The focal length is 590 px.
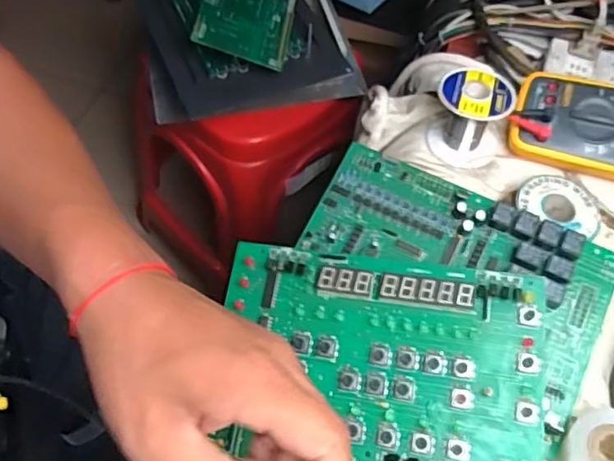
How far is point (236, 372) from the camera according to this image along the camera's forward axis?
0.25 meters

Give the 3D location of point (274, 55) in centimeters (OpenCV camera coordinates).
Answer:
(-4.1, -22.2, 73.2)

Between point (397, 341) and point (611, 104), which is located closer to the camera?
point (397, 341)

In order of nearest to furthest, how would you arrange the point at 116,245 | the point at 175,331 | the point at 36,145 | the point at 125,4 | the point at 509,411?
1. the point at 175,331
2. the point at 116,245
3. the point at 36,145
4. the point at 509,411
5. the point at 125,4

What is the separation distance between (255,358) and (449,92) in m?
0.34

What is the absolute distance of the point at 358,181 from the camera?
1.585ft

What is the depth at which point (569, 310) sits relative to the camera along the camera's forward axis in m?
0.44

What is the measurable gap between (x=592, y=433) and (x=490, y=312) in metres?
0.10

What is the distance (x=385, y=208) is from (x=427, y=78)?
0.20 meters

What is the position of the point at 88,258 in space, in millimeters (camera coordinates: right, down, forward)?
(-104, 13, 282)

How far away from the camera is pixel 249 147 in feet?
2.68

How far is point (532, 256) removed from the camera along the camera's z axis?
438 millimetres

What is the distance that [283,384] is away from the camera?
0.25 meters

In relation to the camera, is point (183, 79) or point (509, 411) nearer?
point (509, 411)

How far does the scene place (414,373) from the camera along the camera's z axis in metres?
0.39

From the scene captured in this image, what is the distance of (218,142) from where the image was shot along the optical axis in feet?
2.66

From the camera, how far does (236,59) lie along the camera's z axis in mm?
749

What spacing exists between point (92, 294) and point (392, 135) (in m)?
0.36

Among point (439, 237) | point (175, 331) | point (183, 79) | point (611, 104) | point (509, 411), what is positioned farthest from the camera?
point (183, 79)

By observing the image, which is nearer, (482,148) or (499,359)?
(499,359)

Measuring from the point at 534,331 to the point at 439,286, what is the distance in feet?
0.22

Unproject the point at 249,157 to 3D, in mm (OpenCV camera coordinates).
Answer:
(-81, -104, 826)

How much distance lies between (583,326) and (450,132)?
0.671 ft
